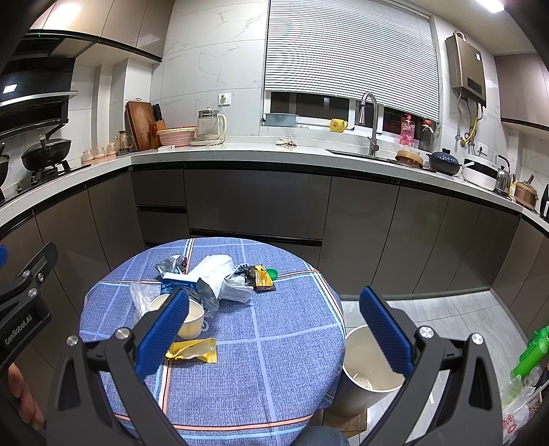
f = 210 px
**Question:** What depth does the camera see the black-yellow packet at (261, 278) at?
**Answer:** approx. 0.437 metres

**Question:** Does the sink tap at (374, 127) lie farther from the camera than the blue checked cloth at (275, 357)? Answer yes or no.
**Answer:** yes

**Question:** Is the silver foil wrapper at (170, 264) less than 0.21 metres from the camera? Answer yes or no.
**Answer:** no

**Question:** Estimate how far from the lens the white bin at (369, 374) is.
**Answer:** approx. 0.458 metres

